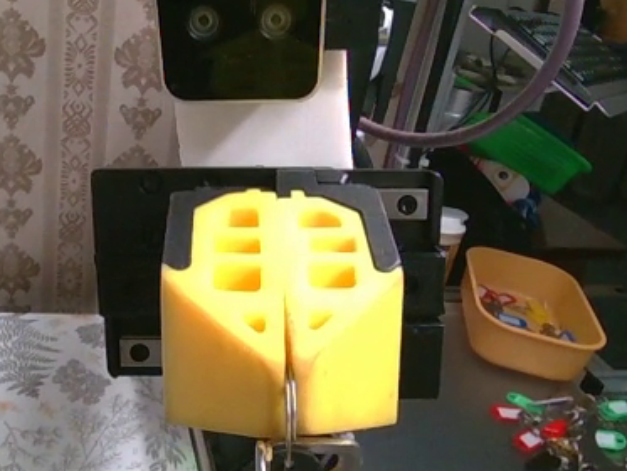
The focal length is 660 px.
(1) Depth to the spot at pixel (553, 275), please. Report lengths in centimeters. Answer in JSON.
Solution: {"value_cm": 102.2}
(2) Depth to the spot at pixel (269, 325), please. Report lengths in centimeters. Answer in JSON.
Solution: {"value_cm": 11.7}
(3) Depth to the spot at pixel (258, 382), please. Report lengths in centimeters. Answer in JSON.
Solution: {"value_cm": 11.2}
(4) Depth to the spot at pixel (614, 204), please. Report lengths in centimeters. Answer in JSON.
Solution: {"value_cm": 411.5}
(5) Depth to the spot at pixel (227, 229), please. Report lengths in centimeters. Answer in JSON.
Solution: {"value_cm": 14.4}
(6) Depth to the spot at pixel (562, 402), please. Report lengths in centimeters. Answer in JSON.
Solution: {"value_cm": 78.5}
